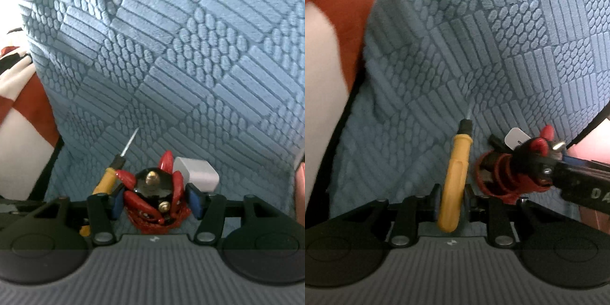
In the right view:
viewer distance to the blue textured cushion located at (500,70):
16.5 centimetres.
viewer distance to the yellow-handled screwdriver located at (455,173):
13.7 centimetres.
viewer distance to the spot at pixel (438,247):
5.7 centimetres.
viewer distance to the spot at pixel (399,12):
9.9 centimetres.
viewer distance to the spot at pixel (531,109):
21.1 centimetres.
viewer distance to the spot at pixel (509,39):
13.8 centimetres.
